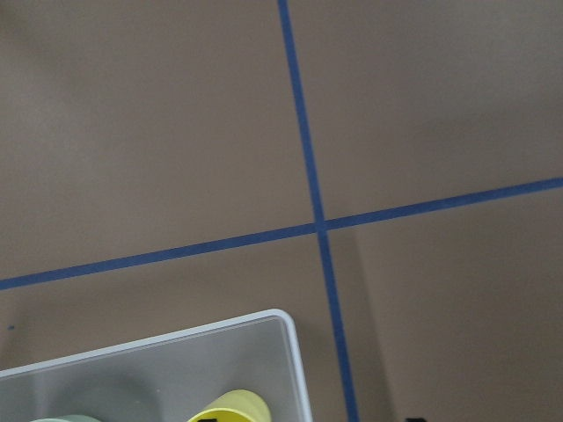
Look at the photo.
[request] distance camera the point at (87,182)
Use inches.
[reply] It's roughly 16.2 inches from the lens.
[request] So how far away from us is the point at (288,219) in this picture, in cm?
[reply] It's about 39.6 centimetres away.
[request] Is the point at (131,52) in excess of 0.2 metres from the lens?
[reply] Yep.
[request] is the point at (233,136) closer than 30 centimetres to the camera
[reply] Nope.
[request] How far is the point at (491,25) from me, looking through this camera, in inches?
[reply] Looks like 16.0 inches.
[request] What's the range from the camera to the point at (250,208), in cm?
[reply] It's about 40.0 centimetres away.
